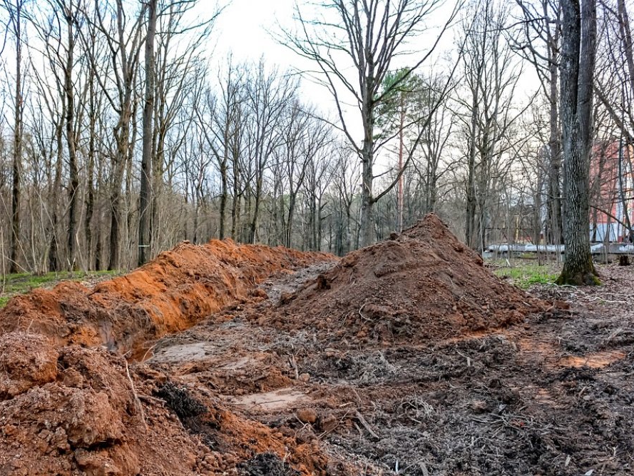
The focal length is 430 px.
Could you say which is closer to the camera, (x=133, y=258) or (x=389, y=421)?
(x=389, y=421)

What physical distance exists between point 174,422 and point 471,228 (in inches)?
779

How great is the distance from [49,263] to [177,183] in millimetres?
11933

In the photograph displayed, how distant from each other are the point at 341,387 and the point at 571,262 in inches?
272

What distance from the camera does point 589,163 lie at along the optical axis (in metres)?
10.3

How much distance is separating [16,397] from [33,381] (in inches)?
7.4

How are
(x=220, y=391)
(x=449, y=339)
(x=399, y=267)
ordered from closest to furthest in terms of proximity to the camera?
1. (x=220, y=391)
2. (x=449, y=339)
3. (x=399, y=267)

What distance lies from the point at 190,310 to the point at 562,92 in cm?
893

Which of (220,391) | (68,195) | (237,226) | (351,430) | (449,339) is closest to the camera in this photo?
(351,430)

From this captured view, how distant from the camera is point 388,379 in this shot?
4.53 metres

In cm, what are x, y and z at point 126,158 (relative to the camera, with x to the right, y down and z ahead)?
(-743, -311, 1673)

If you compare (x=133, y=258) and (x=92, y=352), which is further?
(x=133, y=258)

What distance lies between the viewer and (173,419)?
2.79 metres

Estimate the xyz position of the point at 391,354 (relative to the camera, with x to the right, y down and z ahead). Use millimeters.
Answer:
(913, 1421, 5321)

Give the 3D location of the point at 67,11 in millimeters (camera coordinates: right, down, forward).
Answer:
(-7482, -6794, 12807)

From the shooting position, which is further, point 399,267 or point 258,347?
point 399,267

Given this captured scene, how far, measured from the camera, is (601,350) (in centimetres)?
493

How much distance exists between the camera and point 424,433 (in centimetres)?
334

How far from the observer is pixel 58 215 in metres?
20.6

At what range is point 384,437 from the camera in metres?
3.31

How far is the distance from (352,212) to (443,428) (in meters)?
55.6

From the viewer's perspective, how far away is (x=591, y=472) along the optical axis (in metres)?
2.70

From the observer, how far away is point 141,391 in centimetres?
289
